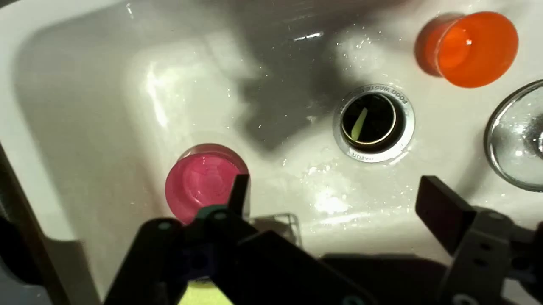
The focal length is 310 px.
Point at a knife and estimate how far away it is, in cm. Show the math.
Position in the image: (359, 123)
Opposite edges: (353, 140), (364, 107)
Apparent size = sqrt((364 - 353)^2 + (140 - 107)^2) = 35 px
True size ≈ 4.9 cm
Distance from the camera = focal length * true size / apparent size = 310 * 4.9 / 35 = 43.4 cm
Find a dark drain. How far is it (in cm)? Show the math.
Position in the image: (408, 123)
Opposite edges: (333, 123), (414, 123)
Apparent size = 414 - 333 = 81 px
True size ≈ 11.3 cm
Distance from the camera = focal length * true size / apparent size = 310 * 11.3 / 81 = 43.2 cm
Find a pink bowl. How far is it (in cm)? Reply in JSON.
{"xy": [203, 179], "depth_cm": 48.2}
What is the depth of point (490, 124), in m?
0.417
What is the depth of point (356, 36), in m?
0.410
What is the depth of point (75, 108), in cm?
34.4
